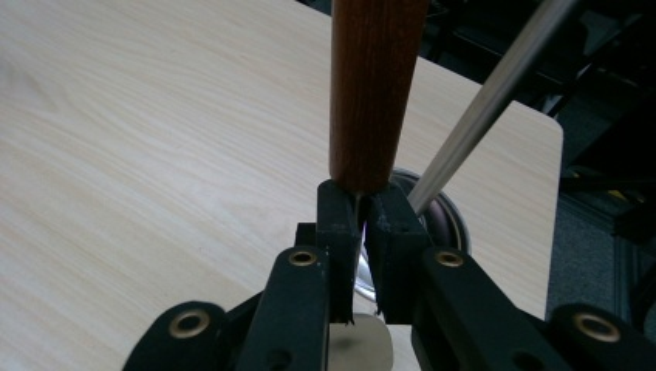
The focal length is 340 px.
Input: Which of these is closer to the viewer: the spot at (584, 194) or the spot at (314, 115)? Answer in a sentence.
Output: The spot at (314, 115) is closer.
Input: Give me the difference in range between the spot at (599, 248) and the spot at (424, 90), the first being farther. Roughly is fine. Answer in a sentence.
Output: It's 67 cm deeper.
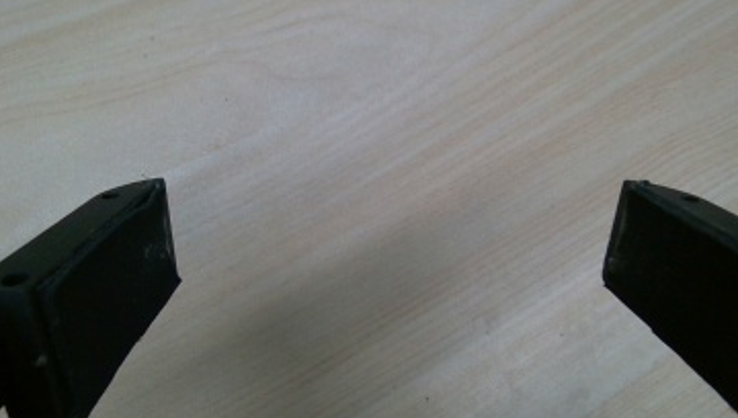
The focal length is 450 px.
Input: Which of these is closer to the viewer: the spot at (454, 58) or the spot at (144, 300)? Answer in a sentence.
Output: The spot at (144, 300) is closer.
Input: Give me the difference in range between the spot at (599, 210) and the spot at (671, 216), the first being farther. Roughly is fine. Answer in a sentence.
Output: It's 8 cm deeper.
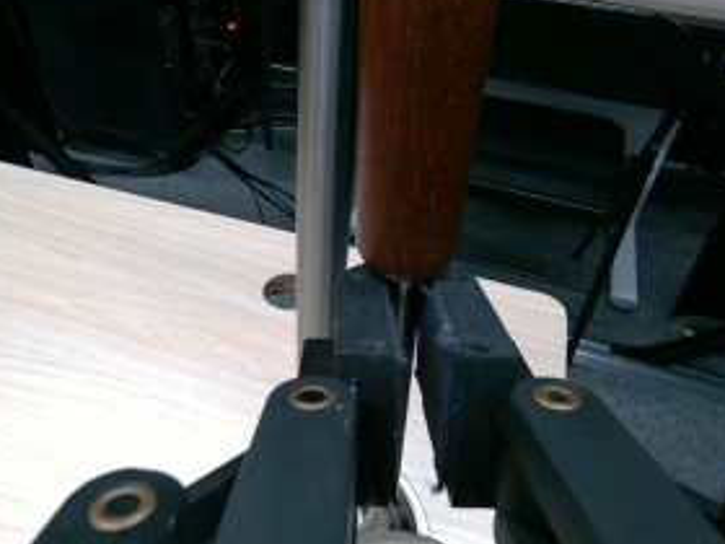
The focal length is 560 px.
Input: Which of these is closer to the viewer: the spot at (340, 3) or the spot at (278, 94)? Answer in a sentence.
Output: The spot at (340, 3) is closer.
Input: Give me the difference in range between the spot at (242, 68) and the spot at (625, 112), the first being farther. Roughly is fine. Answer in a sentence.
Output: It's 58 cm deeper.
